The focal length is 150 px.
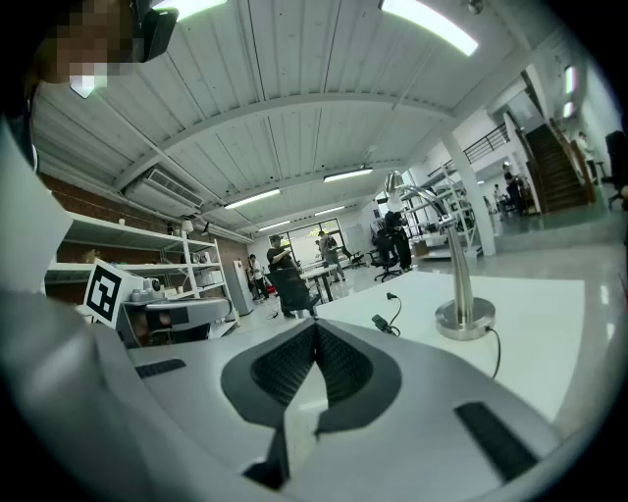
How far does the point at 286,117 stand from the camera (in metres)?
1.556

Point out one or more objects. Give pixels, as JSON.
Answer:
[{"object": "lamp", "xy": [466, 315]}]

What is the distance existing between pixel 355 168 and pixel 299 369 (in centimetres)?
377.6

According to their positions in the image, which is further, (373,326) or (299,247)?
(299,247)

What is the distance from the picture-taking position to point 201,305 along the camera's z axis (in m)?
0.143

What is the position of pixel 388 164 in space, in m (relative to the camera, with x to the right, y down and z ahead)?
(1.793, -2.106, 3.221)

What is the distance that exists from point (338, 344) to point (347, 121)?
106.41 inches

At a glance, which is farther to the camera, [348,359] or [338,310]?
[338,310]

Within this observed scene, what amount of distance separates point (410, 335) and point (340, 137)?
9.359 feet

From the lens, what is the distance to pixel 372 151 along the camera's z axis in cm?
249.4

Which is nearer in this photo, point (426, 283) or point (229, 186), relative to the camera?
point (426, 283)

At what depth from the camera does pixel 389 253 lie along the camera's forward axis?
2845 mm

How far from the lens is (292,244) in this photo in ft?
14.349

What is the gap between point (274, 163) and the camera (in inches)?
95.81

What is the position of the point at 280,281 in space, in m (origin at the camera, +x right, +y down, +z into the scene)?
(-0.475, 0.443, 1.883)

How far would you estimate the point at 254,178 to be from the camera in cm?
268.3

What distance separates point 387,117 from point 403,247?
7.951ft

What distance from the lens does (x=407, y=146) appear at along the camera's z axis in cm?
269.7
